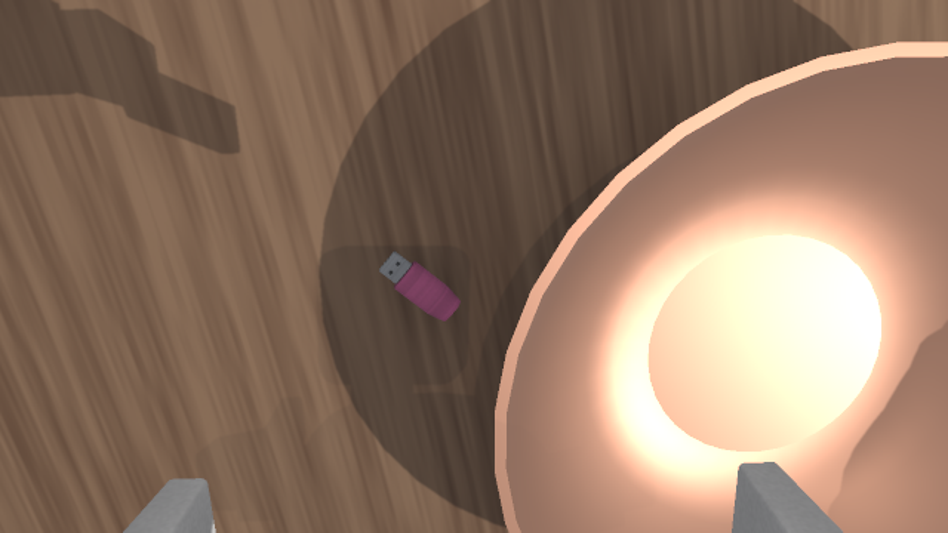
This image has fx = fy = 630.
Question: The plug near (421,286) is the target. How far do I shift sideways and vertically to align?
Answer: Left by 15 millimetres / up by 1 millimetre.

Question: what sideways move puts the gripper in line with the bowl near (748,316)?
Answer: Right by 92 millimetres.

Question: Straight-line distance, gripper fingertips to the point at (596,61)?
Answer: About 139 millimetres.

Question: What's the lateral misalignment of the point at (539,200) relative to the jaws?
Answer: Right by 22 millimetres.

